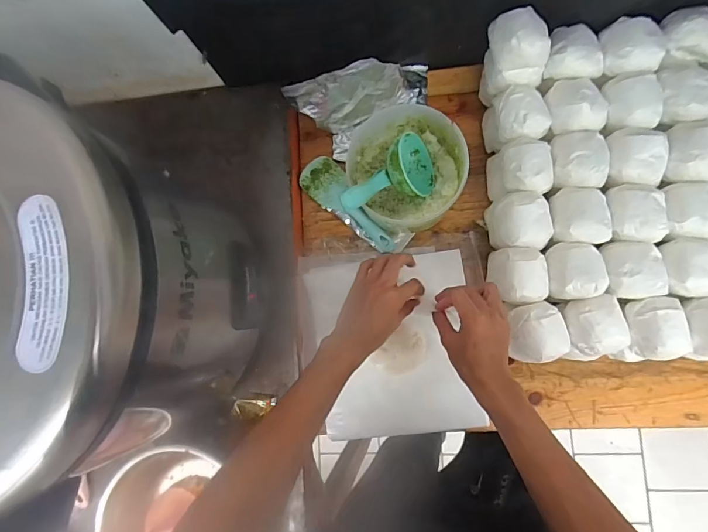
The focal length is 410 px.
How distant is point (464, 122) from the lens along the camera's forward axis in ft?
2.23

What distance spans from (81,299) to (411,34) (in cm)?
57.0

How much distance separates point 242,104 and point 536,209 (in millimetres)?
488

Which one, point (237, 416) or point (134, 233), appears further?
point (237, 416)

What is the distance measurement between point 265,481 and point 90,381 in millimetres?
186

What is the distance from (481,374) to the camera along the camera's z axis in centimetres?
48.1

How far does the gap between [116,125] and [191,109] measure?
123 millimetres

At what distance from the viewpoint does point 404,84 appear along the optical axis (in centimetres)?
63.2

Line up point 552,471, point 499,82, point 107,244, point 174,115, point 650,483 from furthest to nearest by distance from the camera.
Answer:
point 650,483 > point 174,115 > point 499,82 > point 552,471 > point 107,244

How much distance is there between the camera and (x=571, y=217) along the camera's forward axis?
56.6 centimetres

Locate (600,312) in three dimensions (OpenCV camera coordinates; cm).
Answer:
(32.7, 6.2, 54.4)

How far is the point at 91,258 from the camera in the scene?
301 mm

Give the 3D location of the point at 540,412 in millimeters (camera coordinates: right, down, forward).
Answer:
(281, 219, 616)

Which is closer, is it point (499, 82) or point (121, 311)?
point (121, 311)

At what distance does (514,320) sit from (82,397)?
49.8 cm

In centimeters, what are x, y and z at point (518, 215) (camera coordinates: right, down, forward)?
(22.6, -7.0, 56.4)

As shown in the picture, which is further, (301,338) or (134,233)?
(301,338)

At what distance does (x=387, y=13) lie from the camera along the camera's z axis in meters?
0.56

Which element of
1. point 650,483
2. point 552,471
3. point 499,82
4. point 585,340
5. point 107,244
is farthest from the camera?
point 650,483

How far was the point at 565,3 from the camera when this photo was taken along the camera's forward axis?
1.809 ft

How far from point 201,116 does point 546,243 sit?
0.58 meters

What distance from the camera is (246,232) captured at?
2.107ft

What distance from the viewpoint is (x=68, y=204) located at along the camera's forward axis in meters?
0.30
